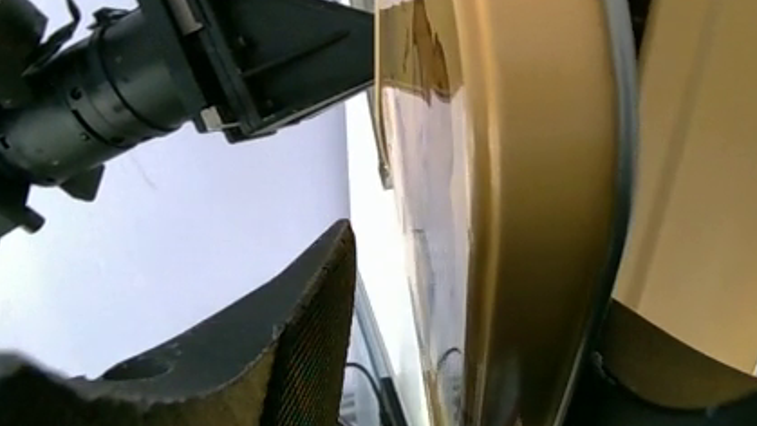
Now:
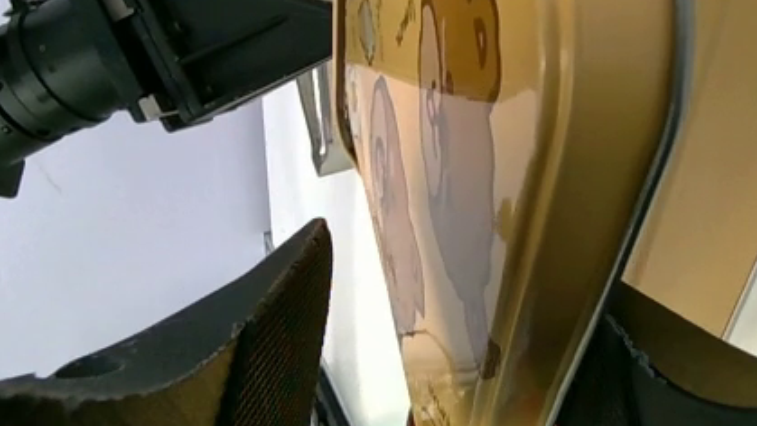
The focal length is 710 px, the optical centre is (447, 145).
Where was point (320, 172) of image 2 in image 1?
[385, 185]
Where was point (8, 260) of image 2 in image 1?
[107, 249]
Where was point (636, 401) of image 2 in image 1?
on the gripper
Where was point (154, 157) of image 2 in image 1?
[242, 159]
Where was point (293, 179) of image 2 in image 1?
[369, 187]
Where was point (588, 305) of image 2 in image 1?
on the gripper
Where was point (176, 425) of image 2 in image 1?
on the gripper
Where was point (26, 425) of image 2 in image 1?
on the gripper
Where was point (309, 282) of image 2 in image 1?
on the gripper
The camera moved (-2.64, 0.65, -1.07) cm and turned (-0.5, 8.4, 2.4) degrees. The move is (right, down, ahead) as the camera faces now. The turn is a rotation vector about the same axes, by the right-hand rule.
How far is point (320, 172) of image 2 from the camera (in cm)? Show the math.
Match in image 1: (385, 185)
Lens distortion: small
With the camera's turn undone = (385, 185) rotated by (0.5, -8.4, -2.4) degrees = (280, 184)
Disparity in x = 280 − 320 = -40 px
Pixels from centre = 280 − 447 = -167 px
Depth = (focal length × move right − pixels from centre × move ahead) ÷ disparity = (710 × (-2.64) − (-167) × (-1.07)) ÷ (-40) = (-1874.4 − 178.69) ÷ (-40) = -2053.09 ÷ (-40) = 51.3 cm
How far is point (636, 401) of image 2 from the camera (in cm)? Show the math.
Match in image 1: it moves with the camera, so can't triangulate
Estimated depth ≈ 6.8 cm
